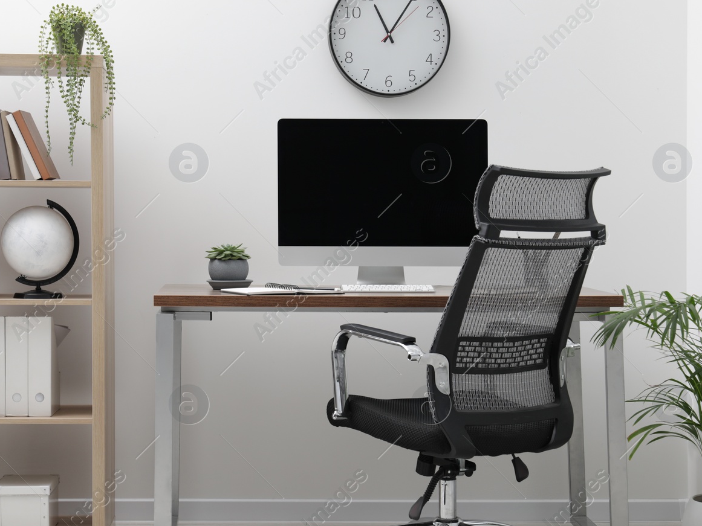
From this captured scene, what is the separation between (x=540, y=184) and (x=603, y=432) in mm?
1457

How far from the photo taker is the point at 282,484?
10.2 feet

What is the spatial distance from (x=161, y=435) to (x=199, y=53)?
1.53 meters

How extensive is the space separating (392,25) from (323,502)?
1.93m

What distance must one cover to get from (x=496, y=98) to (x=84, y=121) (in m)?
1.60

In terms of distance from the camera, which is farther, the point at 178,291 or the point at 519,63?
the point at 519,63

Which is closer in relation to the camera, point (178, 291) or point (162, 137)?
point (178, 291)

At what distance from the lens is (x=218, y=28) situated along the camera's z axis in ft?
10.2

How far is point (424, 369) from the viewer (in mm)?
3175

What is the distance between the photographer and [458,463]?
2.41 meters

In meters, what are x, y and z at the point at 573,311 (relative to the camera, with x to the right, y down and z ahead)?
(0.65, 0.14, 2.33)

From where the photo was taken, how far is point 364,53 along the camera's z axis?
3.13 meters

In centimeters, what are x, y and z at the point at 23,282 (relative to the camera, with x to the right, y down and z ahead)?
(-118, 7, 274)

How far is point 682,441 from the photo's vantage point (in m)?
3.22

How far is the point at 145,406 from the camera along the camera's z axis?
3.08 meters

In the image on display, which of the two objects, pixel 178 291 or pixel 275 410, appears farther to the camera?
pixel 275 410

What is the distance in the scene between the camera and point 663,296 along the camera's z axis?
3229mm

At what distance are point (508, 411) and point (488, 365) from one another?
0.47ft

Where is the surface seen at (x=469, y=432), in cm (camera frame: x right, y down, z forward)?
(33, 48, 220)

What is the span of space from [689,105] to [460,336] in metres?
1.70

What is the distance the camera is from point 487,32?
3184mm
